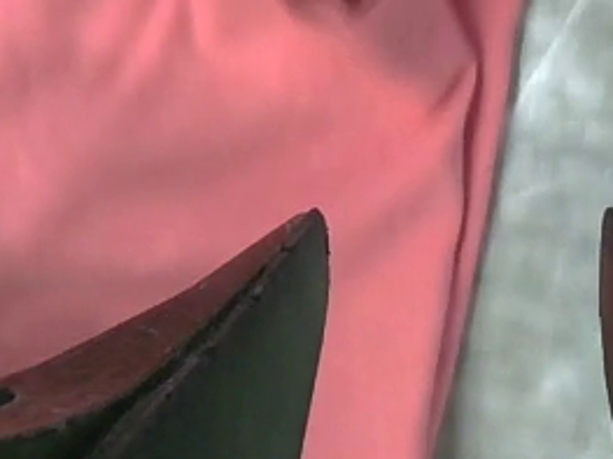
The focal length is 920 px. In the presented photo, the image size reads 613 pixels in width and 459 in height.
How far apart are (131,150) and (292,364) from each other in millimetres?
152

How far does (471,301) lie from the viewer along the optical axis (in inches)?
10.12

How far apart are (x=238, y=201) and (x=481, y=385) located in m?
0.09

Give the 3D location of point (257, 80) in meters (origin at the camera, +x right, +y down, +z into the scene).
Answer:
(-0.013, -0.041, 0.256)

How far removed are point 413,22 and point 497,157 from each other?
47 millimetres

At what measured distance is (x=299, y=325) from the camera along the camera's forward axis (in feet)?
0.43

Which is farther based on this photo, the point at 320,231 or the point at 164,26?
the point at 164,26

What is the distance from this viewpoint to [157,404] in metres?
0.08

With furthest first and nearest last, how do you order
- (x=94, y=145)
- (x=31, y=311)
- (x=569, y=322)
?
1. (x=31, y=311)
2. (x=94, y=145)
3. (x=569, y=322)

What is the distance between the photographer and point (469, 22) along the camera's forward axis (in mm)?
222

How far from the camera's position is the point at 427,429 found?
26.5cm

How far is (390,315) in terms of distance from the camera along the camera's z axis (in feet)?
0.85

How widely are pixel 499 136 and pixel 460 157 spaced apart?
0.01m

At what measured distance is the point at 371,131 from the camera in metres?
0.25

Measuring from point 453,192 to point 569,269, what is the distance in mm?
38

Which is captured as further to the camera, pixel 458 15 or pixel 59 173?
pixel 59 173

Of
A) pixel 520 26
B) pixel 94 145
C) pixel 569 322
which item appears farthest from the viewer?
pixel 94 145

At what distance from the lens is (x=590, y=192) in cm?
22.9

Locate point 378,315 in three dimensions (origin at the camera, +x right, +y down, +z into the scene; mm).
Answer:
(21, 24, 261)

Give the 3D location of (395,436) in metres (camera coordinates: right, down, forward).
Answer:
(0.026, 0.059, 0.270)

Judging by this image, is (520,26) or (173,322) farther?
(520,26)

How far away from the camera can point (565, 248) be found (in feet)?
0.78

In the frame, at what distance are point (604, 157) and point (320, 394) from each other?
0.11 metres
